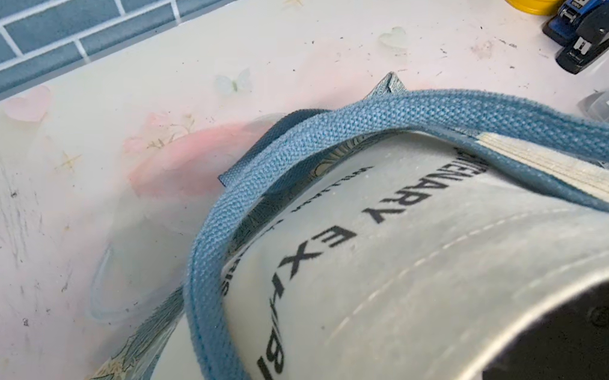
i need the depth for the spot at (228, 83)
About 49.2 cm from the camera.
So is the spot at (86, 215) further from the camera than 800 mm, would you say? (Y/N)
N.
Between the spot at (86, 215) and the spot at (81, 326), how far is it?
Best guess: 10.8 cm.
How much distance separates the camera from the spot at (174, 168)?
The camera is 43.2 cm from the spot at (174, 168).
